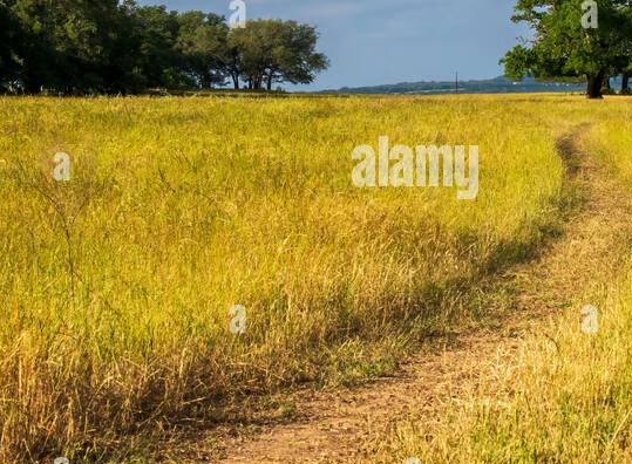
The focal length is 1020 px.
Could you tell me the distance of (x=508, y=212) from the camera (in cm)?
1274

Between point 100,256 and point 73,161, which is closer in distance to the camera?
point 100,256

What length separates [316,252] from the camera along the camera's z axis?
30.5 feet

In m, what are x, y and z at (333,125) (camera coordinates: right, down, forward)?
(0.46, -2.62, 25.26)

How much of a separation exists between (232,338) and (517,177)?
1002cm

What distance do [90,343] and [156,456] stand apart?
1076 millimetres

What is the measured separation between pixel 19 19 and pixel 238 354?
5347 centimetres

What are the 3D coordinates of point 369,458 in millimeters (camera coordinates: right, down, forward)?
(285, 1181, 5325)

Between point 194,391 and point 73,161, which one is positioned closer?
point 194,391

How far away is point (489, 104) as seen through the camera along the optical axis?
5025 cm

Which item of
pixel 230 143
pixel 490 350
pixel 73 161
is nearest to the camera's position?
pixel 490 350

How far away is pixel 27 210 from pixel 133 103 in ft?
69.4

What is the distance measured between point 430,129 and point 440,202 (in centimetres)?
1211

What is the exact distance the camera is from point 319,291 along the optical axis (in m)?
8.27

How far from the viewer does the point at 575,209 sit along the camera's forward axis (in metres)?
14.6

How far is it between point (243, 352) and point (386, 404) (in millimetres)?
1120

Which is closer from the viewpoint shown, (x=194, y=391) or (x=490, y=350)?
(x=194, y=391)

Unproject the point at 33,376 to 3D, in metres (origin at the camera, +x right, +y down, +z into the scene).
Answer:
(-1.52, 0.79, 5.73)

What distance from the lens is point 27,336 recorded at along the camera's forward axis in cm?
597

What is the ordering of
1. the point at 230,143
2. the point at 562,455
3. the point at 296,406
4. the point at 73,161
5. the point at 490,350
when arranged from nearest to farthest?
the point at 562,455
the point at 296,406
the point at 490,350
the point at 73,161
the point at 230,143

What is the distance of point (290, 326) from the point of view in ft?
24.8

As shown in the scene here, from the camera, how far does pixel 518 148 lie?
2138 centimetres

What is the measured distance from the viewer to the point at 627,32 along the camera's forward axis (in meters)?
68.0
